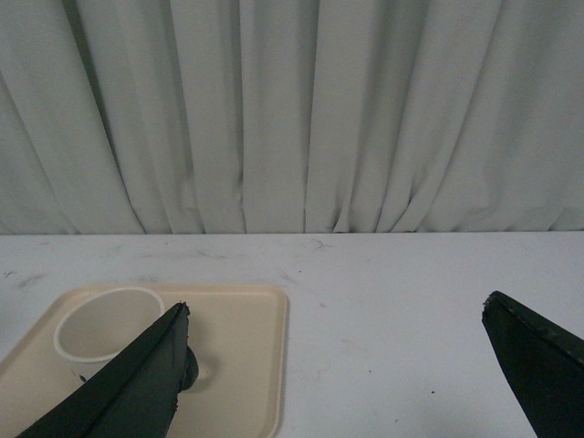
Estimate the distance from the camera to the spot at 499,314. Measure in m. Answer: 0.092 m.
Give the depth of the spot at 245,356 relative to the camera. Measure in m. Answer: 0.410 m.
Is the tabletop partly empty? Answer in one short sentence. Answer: Yes, the right side of the tabletop is empty.
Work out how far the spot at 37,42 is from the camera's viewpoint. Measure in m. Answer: 0.446 m.
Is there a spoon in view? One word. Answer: No
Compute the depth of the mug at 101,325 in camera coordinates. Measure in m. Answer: 0.386 m.
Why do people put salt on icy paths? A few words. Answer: To melt the ice
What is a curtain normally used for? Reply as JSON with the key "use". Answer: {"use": "covering a window or screening off a space"}
